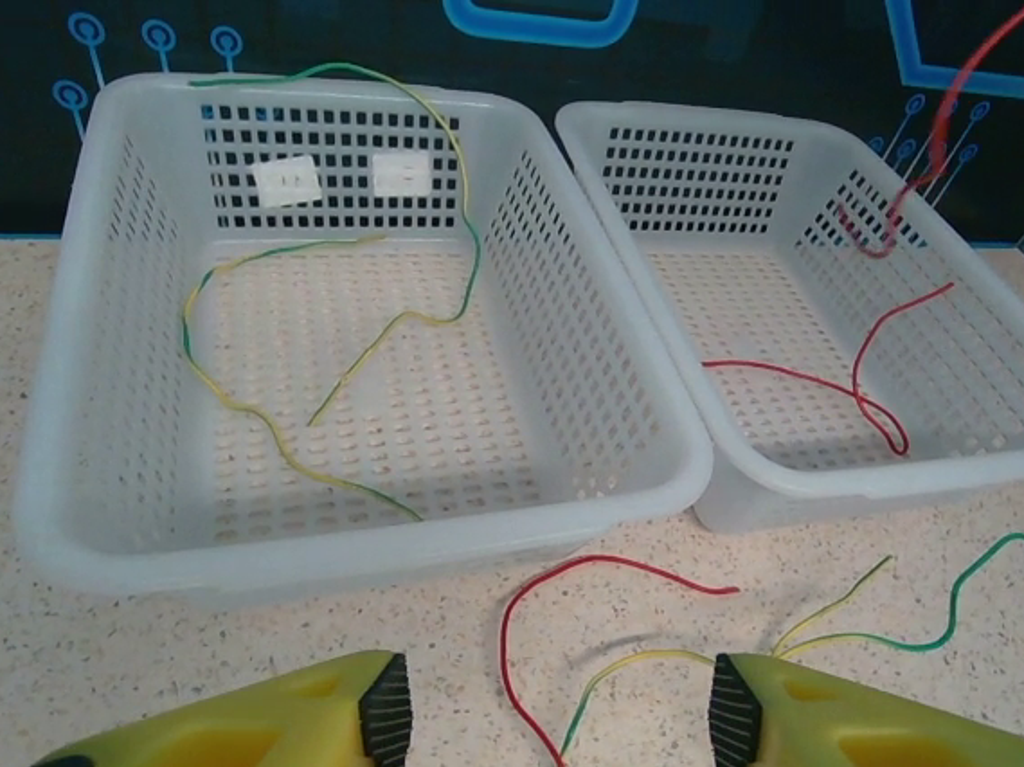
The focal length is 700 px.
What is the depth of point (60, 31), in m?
0.39
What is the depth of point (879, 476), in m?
0.32
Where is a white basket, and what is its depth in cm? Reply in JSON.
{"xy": [533, 424], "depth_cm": 42.5}
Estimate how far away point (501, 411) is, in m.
0.43
